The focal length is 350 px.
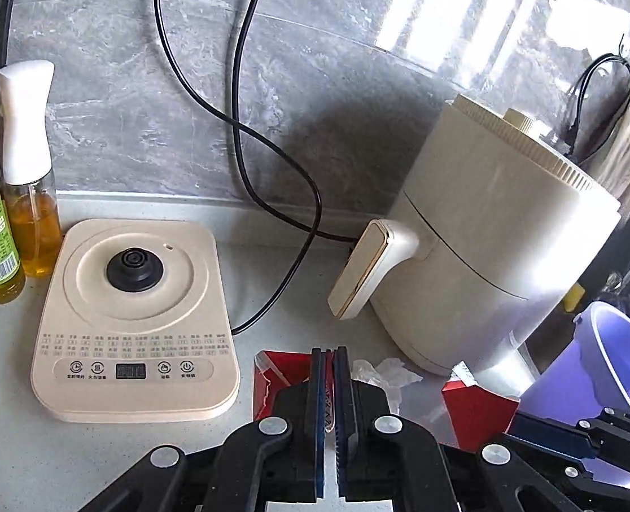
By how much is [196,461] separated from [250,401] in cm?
21.4

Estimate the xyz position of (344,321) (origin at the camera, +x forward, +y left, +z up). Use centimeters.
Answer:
(37.3, -3.2, -7.1)

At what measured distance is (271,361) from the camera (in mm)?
135

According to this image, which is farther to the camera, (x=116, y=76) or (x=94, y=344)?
(x=116, y=76)

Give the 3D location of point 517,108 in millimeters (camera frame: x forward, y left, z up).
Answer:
(418, -297, 222)

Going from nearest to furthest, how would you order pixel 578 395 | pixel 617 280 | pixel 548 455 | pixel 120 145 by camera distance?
pixel 548 455 < pixel 578 395 < pixel 120 145 < pixel 617 280

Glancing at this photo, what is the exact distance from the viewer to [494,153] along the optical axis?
246mm

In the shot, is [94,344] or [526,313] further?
[526,313]

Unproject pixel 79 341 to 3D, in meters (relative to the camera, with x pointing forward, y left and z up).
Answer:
(0.222, 0.186, -0.065)

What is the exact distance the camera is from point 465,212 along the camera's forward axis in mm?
276

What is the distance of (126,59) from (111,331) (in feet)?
0.80

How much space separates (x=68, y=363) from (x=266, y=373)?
0.605 feet

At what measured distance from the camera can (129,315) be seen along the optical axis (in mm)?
259

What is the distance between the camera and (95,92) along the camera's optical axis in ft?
0.85

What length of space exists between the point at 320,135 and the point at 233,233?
6.06 inches

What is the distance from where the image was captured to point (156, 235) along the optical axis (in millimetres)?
342

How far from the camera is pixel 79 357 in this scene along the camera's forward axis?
0.694 ft

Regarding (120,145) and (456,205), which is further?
(120,145)

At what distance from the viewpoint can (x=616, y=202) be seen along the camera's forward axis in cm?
24.1

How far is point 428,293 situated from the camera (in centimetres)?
31.3

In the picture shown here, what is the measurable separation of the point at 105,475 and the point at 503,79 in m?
0.60

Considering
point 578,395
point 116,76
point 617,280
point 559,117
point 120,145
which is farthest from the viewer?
point 617,280

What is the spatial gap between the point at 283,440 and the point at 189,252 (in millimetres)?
297
